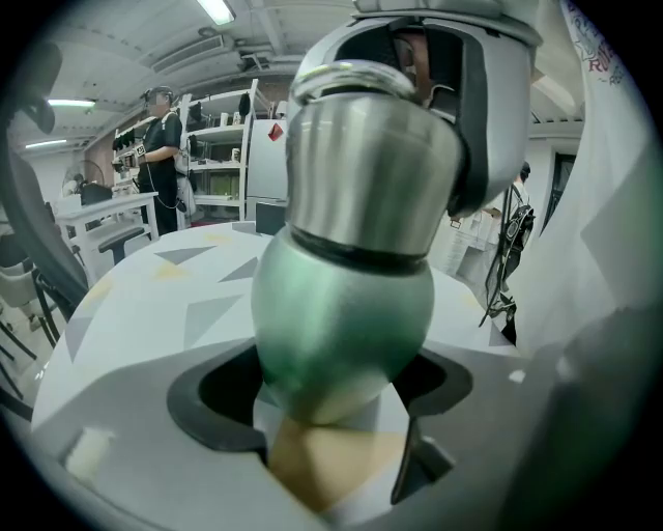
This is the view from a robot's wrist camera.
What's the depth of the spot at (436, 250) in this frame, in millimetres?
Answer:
Depth: 1921 mm.
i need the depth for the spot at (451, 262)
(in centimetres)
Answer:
The depth is 174.7 cm.
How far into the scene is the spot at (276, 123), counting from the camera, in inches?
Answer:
Roughly 49.3 in from the viewpoint.
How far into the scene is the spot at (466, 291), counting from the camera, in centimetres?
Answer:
About 24.1 cm from the camera.
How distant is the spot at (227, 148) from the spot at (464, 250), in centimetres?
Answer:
Close to 355.2 cm.
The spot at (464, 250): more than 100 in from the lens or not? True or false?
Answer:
false
